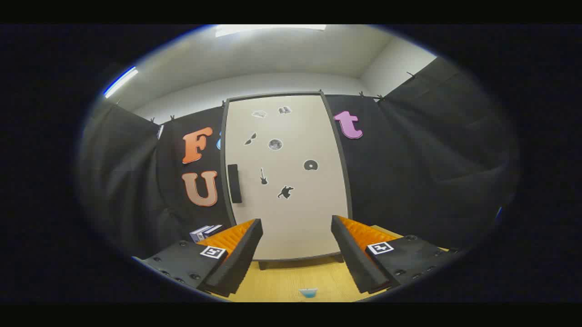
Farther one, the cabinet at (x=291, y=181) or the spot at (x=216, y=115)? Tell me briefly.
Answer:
I think the spot at (x=216, y=115).
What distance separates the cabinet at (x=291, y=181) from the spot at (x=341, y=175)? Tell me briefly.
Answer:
Around 17.9 cm, point to point.
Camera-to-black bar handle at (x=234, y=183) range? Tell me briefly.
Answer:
Roughly 47.1 cm from the viewpoint.
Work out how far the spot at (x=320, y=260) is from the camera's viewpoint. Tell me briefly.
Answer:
About 57.0 cm.
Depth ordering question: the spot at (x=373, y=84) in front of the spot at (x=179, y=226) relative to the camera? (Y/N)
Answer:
N
